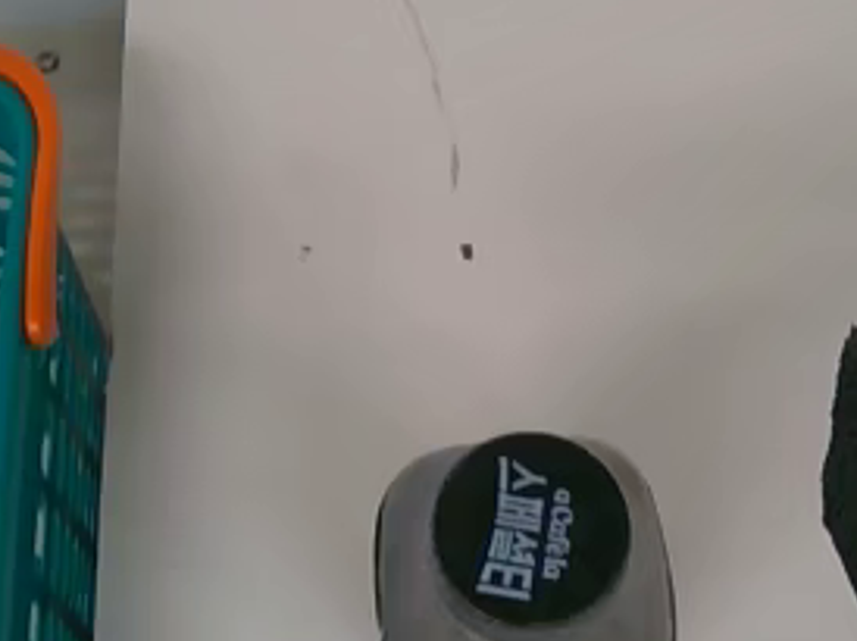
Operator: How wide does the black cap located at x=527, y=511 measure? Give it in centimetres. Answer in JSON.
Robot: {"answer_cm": 3.5}
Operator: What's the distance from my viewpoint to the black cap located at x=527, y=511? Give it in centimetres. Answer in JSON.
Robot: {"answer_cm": 22.1}
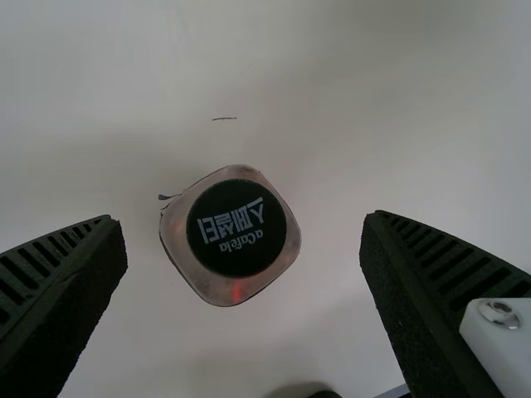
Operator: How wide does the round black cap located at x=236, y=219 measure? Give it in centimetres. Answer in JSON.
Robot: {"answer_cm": 3.6}
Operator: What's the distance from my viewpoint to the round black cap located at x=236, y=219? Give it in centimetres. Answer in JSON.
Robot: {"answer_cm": 12.1}
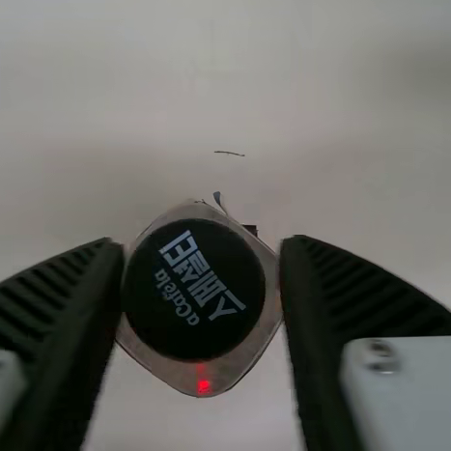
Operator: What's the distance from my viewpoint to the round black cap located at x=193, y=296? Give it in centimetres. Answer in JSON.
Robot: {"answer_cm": 10.7}
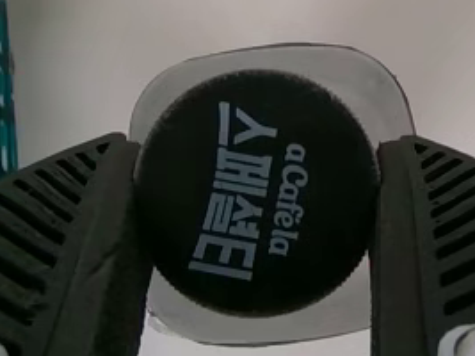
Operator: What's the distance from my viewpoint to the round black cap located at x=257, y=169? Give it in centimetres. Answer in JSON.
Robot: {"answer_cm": 11.0}
